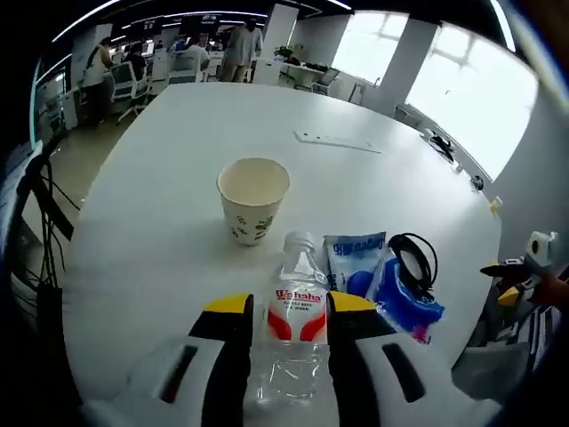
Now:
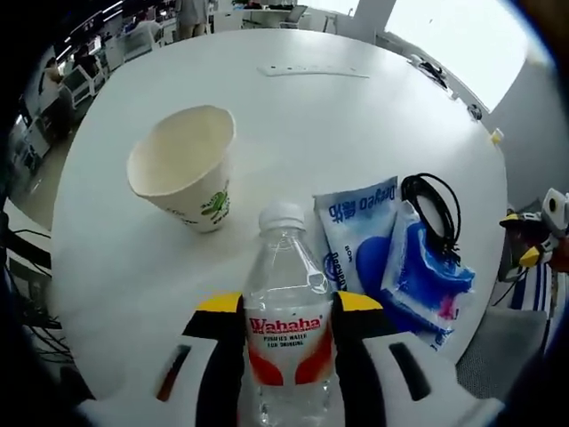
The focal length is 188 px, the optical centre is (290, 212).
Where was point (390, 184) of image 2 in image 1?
[380, 237]
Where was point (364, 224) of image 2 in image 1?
[356, 261]
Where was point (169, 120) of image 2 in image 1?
[245, 161]
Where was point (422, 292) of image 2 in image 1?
[397, 316]
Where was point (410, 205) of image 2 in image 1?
[390, 250]
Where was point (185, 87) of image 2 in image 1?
[235, 132]
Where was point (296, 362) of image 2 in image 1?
[303, 322]
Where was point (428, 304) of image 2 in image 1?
[403, 326]
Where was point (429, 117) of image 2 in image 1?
[429, 190]
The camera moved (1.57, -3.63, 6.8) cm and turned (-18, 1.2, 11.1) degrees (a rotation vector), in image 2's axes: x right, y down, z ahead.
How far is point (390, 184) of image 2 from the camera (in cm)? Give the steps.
Same point in image 1: (380, 237)
Lens distortion: too large to triangulate
Depth ≈ 17.1 cm
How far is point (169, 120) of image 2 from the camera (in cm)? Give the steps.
Same point in image 1: (245, 161)
Lens distortion: too large to triangulate
Depth ≈ 9.5 cm
